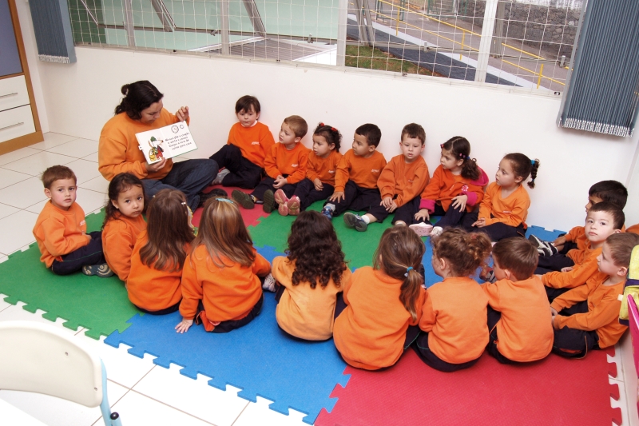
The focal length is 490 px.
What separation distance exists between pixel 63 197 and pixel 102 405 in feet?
5.79

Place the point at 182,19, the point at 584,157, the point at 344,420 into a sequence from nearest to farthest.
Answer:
the point at 344,420, the point at 584,157, the point at 182,19

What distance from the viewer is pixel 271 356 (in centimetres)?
233

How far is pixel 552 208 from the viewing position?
11.3ft

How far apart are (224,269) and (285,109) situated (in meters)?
2.05

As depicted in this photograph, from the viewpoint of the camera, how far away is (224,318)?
2426 mm

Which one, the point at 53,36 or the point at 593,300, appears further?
the point at 53,36

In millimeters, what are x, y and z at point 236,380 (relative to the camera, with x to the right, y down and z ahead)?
(-370, 743, 2193)

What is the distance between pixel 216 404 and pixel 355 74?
8.39ft

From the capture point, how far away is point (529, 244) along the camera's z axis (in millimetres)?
2246

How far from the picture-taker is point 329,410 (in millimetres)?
2055

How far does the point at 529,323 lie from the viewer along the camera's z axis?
2193mm

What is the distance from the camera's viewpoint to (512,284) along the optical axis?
2236mm

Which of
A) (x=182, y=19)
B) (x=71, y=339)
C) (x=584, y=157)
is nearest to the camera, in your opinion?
(x=71, y=339)

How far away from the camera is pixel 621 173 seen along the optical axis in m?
3.18

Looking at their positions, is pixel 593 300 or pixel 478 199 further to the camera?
pixel 478 199

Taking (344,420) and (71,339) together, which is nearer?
(71,339)

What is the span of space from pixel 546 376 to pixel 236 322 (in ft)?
4.84

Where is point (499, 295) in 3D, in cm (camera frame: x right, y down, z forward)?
(81, 37, 223)

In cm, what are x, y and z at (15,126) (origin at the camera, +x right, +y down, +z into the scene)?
(-291, -83, 475)

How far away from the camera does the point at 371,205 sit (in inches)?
147

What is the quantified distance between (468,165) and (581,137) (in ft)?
2.38

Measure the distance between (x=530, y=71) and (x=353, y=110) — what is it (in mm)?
1263
